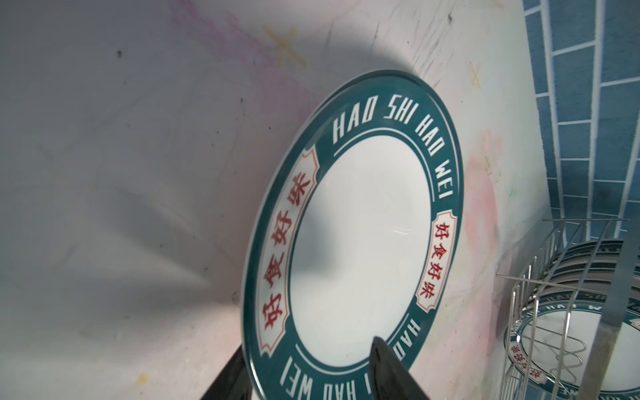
* **estimated 3D distance, the spot at pixel (102, 153) to the spot at pixel (74, 336) (metres):** 0.061
* **the spot at pixel (191, 343) camera range (metres):** 0.102
* **camera range gap the spot at pixel (344, 308) over the spot at pixel (170, 107) (metres):** 0.058
